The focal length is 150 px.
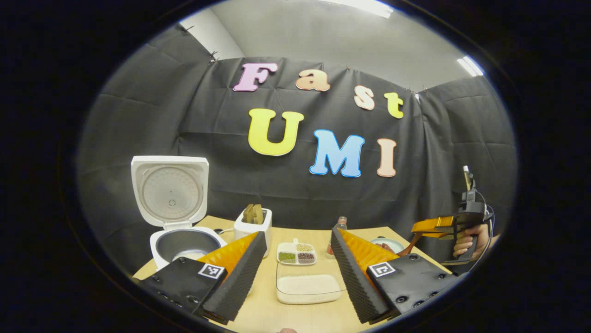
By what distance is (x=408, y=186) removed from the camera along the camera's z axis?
83.9 cm

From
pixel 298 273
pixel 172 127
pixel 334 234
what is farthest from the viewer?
pixel 172 127

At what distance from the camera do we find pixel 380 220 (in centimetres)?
90.5

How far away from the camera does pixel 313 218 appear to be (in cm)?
97.6

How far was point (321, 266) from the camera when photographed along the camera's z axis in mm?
476

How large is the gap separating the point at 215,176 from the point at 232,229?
410 millimetres

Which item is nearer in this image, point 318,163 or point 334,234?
point 334,234

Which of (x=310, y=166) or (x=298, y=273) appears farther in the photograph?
(x=310, y=166)

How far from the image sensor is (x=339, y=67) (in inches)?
35.82

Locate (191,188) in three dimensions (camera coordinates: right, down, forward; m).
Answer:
(-0.332, 0.071, 0.382)

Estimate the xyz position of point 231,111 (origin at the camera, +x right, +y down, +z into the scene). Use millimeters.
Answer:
(-437, -437, 869)

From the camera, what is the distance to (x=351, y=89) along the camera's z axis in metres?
0.912

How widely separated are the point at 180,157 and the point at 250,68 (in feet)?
3.344

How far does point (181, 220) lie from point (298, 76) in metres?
1.210

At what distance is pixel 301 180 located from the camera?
0.951 metres

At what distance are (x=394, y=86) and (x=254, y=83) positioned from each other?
114.8 centimetres

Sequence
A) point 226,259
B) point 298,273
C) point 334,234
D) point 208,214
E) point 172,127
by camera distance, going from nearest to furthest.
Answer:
point 226,259 → point 334,234 → point 298,273 → point 172,127 → point 208,214

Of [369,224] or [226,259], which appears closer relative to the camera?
[226,259]

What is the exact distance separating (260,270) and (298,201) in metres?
0.585

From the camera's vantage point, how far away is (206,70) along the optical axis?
805 millimetres

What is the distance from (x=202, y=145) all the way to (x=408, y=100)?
1.639 meters

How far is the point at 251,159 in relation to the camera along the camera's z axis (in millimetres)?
903

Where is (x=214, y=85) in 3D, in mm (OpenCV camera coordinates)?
(-623, -721, 841)
